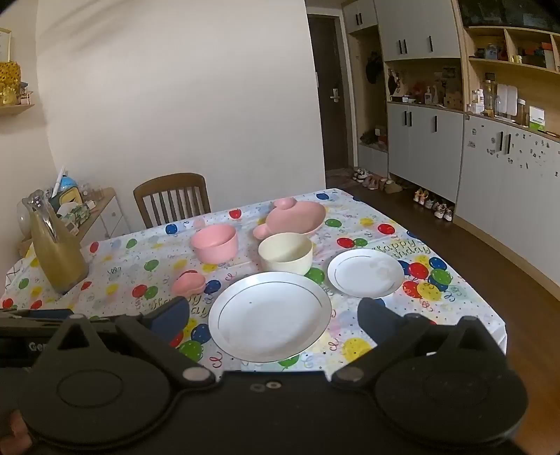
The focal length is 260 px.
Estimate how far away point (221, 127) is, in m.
1.34
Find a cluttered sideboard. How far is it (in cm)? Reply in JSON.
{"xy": [461, 111], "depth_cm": 149.7}
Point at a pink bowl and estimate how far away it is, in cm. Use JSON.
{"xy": [212, 237], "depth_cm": 65.0}
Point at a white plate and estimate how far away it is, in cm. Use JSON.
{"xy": [269, 316], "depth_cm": 44.6}
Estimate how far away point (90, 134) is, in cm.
111.2
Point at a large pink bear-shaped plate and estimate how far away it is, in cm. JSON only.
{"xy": [302, 217], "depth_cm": 74.5}
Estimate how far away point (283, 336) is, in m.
0.41
